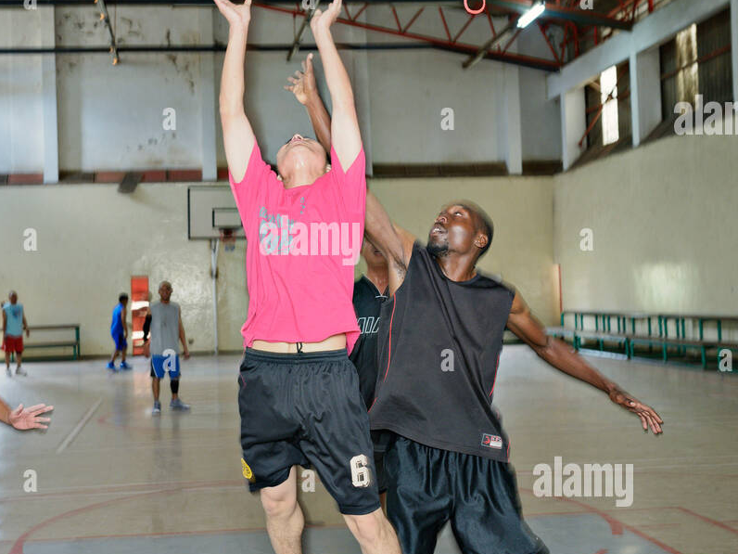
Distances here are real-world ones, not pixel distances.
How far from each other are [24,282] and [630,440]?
1744cm

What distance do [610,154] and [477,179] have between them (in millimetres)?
4033

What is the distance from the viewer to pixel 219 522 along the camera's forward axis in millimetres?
5558

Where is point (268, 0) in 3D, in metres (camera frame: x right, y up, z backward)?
(-2.41, 6.58, -20.45)

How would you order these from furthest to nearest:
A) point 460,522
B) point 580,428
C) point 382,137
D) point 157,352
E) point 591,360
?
point 382,137 → point 591,360 → point 157,352 → point 580,428 → point 460,522

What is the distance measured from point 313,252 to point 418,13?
1990cm

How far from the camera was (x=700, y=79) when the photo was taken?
60.5ft

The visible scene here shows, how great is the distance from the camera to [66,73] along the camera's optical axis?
2245cm

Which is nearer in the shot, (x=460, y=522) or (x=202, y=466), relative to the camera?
(x=460, y=522)

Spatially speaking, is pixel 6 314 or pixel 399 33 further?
pixel 399 33

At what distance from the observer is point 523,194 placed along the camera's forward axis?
24359 millimetres

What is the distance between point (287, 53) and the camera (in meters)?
23.0

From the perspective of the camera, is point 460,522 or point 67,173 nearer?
point 460,522

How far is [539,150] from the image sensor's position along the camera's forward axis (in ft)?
81.3

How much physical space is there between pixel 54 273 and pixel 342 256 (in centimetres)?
2046

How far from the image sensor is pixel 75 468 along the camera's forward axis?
7.46m

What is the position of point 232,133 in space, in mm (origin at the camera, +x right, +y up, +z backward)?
(-501, 526, -3129)

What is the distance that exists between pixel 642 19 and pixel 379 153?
7451mm

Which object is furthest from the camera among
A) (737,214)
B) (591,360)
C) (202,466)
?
(591,360)

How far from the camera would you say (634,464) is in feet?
24.5

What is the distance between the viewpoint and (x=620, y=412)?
1084 centimetres

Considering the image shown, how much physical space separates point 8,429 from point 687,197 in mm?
13648

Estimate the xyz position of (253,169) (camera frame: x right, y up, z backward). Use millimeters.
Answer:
(-432, 401, -3196)
